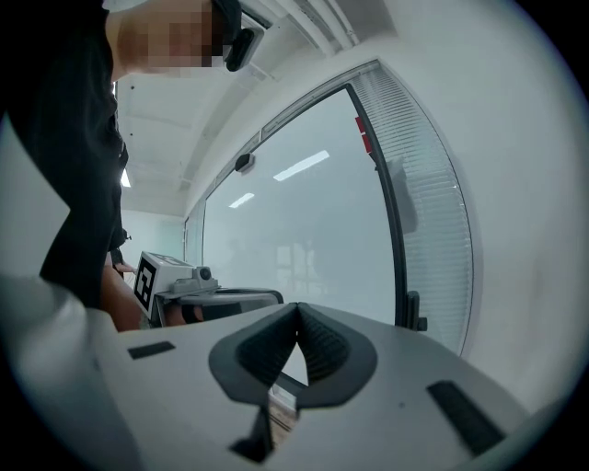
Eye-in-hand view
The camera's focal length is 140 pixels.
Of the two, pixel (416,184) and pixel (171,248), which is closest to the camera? pixel (416,184)
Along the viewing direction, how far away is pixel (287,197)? 412mm
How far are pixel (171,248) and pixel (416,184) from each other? 4641mm
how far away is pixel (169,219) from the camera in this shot 3121mm
